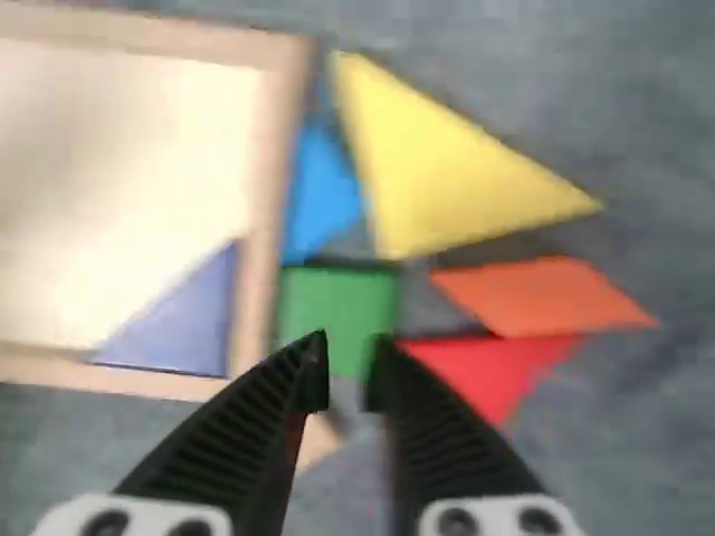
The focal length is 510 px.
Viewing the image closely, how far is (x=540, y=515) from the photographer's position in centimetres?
7.3

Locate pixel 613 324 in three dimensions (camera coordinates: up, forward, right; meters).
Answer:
(-0.021, 0.173, 0.089)

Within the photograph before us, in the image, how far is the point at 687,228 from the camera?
176 mm

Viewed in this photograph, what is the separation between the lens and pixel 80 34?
0.163 m

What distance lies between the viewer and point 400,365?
0.370ft

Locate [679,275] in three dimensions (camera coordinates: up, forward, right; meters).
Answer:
(-0.005, 0.179, 0.115)

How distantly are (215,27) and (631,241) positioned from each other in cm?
15.7

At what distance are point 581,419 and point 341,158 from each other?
5.13 inches

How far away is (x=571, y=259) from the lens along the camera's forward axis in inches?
6.75

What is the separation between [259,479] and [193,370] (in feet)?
0.351

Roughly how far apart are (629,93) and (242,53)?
0.126m

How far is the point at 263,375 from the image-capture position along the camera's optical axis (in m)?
0.109

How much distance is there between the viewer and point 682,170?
0.566 feet

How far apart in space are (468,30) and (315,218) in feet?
0.255

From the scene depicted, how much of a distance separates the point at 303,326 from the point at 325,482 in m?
0.071

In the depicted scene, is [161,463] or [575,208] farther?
[575,208]

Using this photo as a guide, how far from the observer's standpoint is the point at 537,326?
0.572ft

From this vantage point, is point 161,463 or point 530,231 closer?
point 161,463

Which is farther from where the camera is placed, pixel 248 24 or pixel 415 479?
pixel 248 24

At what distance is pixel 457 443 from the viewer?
8.9cm

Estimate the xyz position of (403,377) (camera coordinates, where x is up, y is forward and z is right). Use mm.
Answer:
(-25, 108, 11)
